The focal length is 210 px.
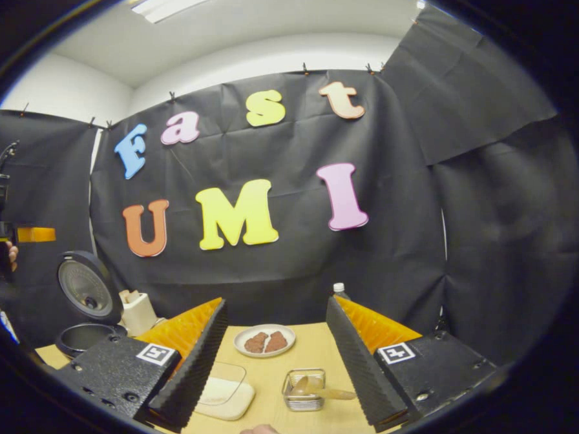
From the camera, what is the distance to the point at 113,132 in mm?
879

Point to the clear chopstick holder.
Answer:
(304, 391)

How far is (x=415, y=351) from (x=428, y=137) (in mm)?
987

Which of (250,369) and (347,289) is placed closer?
(250,369)

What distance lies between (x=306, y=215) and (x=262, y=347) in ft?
1.889

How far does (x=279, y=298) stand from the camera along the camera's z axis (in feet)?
2.651

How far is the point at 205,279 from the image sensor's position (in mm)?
820

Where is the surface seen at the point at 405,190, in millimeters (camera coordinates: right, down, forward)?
(504, -128, 798)

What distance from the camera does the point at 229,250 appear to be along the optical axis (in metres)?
0.843

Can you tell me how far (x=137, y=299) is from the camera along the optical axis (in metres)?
0.606

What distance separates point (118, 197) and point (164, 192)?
0.337 metres

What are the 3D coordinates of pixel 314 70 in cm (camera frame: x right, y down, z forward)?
(16.2, -95.1, 90.7)

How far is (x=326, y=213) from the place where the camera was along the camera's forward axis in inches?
32.36

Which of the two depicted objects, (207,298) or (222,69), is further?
(222,69)

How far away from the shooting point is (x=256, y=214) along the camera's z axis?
33.82 inches

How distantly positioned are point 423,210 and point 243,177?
31.80 inches

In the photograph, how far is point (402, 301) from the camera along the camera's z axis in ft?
2.473

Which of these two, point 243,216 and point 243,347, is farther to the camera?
point 243,216
